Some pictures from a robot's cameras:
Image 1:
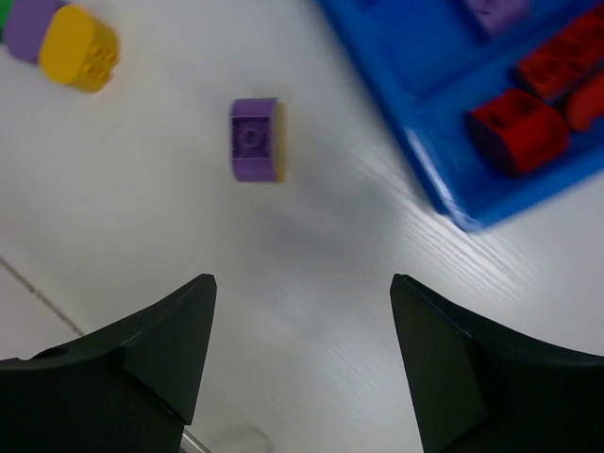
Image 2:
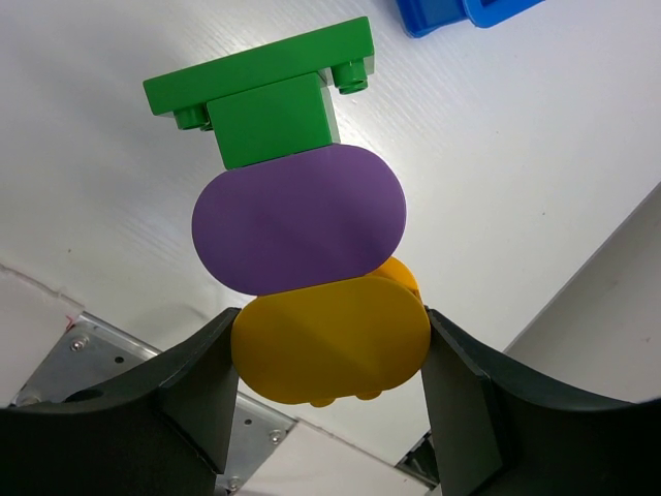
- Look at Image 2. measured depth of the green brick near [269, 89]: 106 millimetres
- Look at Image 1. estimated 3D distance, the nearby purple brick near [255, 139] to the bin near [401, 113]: 109 millimetres
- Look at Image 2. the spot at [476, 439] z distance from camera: 77 millimetres
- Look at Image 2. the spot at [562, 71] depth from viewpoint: 325 millimetres
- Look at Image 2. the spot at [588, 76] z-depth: 333 millimetres
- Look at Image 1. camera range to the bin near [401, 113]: 206 millimetres
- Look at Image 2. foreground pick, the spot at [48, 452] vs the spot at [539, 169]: the spot at [48, 452]
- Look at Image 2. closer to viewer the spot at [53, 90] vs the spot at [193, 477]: the spot at [193, 477]
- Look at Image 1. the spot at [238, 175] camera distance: 275 millimetres
